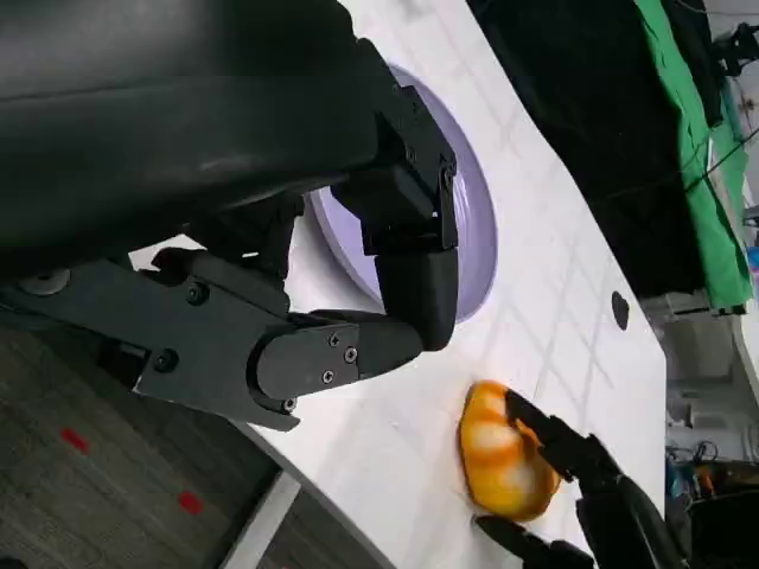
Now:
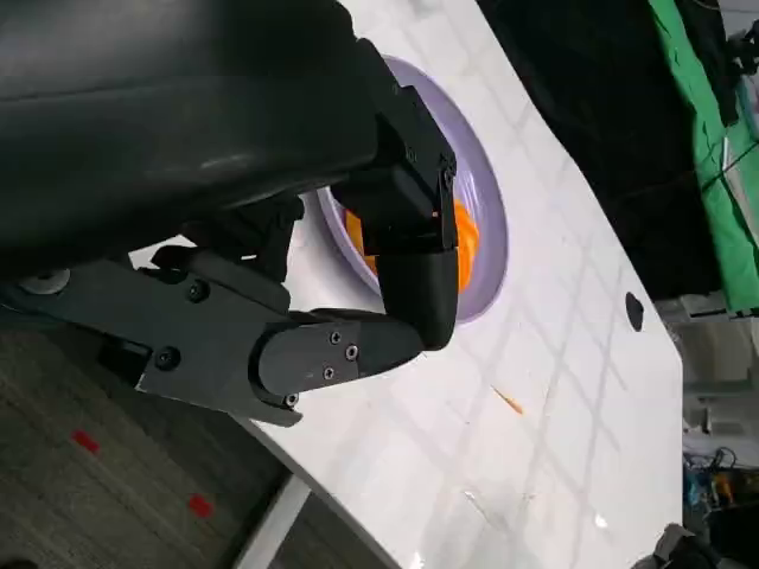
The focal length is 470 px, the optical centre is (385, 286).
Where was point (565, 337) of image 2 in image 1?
[552, 336]
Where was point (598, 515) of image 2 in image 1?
hidden
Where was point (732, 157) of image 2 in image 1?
[716, 157]
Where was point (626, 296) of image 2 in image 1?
[612, 295]
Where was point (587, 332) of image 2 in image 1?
[574, 331]
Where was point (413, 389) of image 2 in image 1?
[404, 389]
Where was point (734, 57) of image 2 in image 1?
[719, 58]
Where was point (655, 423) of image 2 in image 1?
[639, 419]
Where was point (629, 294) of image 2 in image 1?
[615, 293]
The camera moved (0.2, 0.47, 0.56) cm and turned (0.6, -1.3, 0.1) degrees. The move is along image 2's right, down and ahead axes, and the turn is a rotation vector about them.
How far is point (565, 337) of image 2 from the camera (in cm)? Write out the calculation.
Same point in image 1: (552, 336)
Lens distortion: small
Without the rotation = (552, 336) rotated by (-0.6, 1.3, -0.1) degrees = (564, 341)
Shift in y = 341 - 337 = 4 px, too small to triangulate
Depth by eye ≈ 49.4 cm
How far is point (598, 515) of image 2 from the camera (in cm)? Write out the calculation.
Same point in image 1: hidden, so can't triangulate
Depth by eye ≈ 45.6 cm
